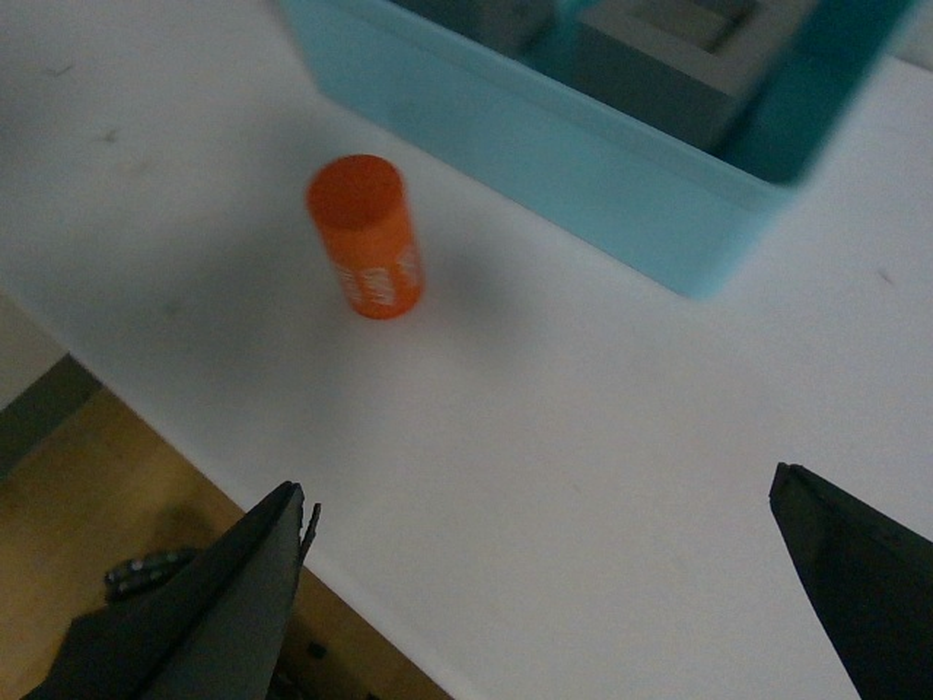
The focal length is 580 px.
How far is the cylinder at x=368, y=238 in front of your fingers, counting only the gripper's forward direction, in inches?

6.8 in.

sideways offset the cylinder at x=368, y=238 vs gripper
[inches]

Left: 2.1 in.

